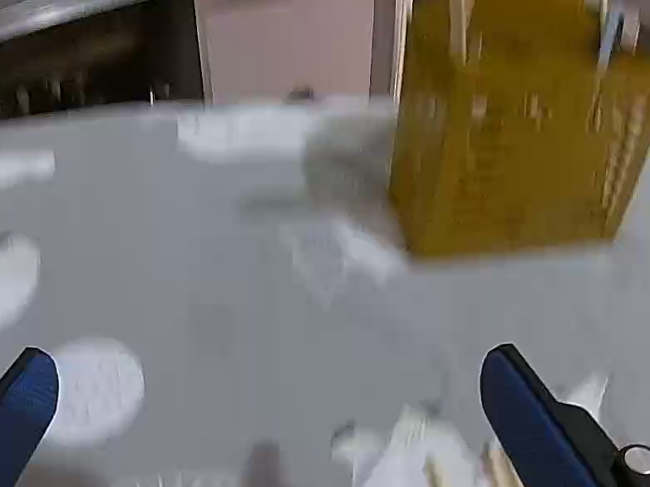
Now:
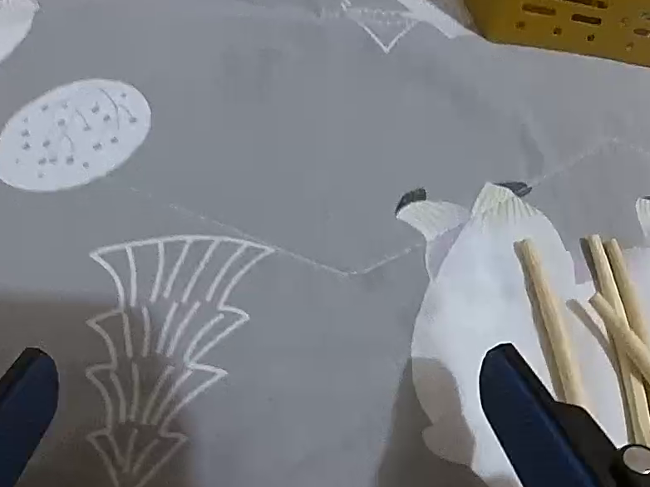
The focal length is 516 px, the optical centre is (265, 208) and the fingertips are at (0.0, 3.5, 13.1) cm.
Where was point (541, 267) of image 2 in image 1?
[443, 477]
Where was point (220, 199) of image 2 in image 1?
[200, 442]
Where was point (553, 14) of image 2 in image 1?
[476, 225]
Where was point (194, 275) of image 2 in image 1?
out of view
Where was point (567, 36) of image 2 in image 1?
[491, 239]
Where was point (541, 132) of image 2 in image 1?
[456, 354]
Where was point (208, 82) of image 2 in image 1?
[184, 341]
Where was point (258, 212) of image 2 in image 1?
[228, 454]
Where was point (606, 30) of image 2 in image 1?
[527, 225]
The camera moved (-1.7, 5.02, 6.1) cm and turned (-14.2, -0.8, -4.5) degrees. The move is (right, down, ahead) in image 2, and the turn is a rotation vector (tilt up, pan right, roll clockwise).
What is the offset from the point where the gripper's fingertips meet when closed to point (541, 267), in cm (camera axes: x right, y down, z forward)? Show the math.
Match in image 1: (443, 477)
Lens distortion: significant, but it mostly cancels in the depth
With the camera's turn undone = (443, 477) rotated by (14.2, 0.8, 4.5) degrees = (419, 343)
Disparity in x = 419 - 541 = -122 px
Pixels from centre = 419 - 265 = 154 px
Depth = (focal length · move right - pixels from centre · move ahead) / disparity = (516 · (-1.7) - 154 · 6.1) / (-122) = (-877.2 - 939.4) / (-122) = -1816.6 / (-122) = 14.9 cm
Right of the camera ≈ 9.0 cm
Down from the camera ≈ 1.9 cm
Offset = (right, down, depth) - fingertips = (9.0, 1.9, 14.9) - (0.0, 3.5, 13.1) = (9.0, -1.6, 1.8) cm
Would closing now pinch that exact spot? no
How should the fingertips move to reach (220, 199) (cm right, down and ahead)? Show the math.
Match in image 1: (200, 442)
Lens distortion: too large to triangulate
Depth by eye ≈ 16.3 cm
Right of the camera = (x - centre x) · depth / focal length = (220 - 265) · 16.3 / 516 = -1.4 cm
Down from the camera = (y - centre y) · depth / focal length = (199 - 208) · 16.3 / 516 = -0.3 cm
Offset = (right, down, depth) - fingertips = (-1.4, -0.3, 16.3) - (0.0, 3.5, 13.1) = (-1.4, -3.8, 3.2) cm
Would closing now pinch that exact spot? no
